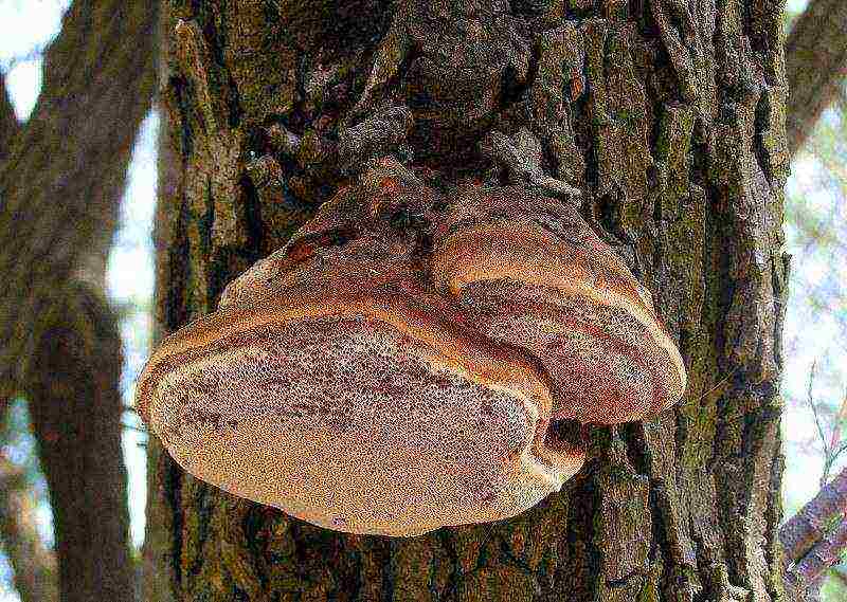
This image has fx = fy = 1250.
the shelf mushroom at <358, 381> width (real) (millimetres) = 150
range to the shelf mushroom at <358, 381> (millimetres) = 415
